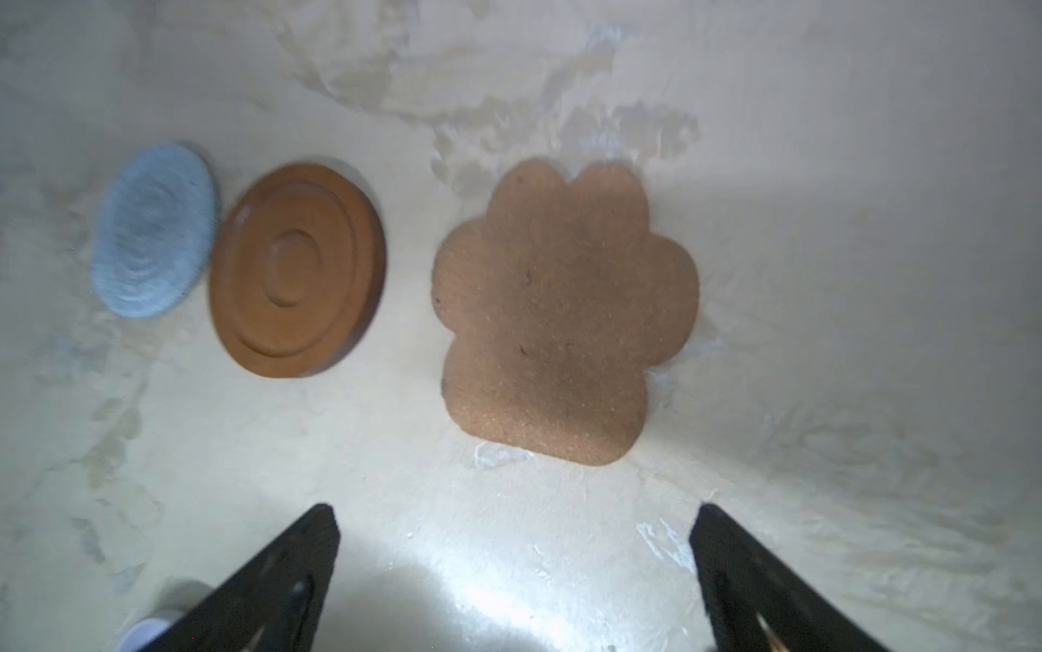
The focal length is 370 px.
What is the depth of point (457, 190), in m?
0.187
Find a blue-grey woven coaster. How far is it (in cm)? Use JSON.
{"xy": [157, 215], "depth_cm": 23.5}
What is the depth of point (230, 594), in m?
0.065
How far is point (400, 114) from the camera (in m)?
0.201
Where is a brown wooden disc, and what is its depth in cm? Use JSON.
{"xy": [298, 250], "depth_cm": 20.0}
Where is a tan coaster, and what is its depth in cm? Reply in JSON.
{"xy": [566, 295], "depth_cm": 16.0}
